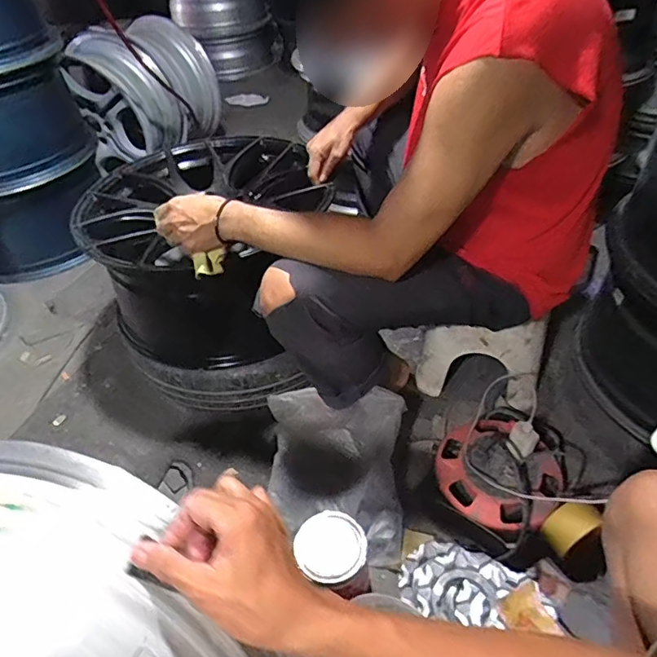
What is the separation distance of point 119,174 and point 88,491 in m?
0.838

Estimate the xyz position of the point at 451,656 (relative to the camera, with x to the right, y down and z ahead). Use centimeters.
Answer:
(8.3, 22.0, 34.4)

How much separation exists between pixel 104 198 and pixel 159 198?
11.8cm

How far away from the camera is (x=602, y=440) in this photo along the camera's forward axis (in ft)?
3.135

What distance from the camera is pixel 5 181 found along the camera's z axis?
4.445ft

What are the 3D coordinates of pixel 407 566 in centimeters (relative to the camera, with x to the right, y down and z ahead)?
(12.4, 37.5, 80.9)

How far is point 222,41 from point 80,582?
223.7 centimetres

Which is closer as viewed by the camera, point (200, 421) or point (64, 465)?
point (64, 465)

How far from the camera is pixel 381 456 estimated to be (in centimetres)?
88.4

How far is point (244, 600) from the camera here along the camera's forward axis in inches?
13.74

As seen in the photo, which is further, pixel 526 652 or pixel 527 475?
pixel 527 475

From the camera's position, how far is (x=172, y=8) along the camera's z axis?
7.177 ft

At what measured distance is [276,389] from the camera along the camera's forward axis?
3.374 feet

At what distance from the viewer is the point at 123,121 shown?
156.6 centimetres

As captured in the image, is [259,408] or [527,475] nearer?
[527,475]

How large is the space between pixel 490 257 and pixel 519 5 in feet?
1.252

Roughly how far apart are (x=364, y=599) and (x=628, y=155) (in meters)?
1.257

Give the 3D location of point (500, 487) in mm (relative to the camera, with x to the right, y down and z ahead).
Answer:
(271, 249, 809)

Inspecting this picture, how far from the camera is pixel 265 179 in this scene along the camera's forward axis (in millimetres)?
1087

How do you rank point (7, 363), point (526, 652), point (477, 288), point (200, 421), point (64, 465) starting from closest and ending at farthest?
point (526, 652) < point (64, 465) < point (477, 288) < point (200, 421) < point (7, 363)

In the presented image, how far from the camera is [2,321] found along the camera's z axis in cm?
133.2

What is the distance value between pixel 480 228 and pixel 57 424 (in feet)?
3.018

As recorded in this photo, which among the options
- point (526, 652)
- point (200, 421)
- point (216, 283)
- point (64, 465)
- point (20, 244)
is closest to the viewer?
point (526, 652)
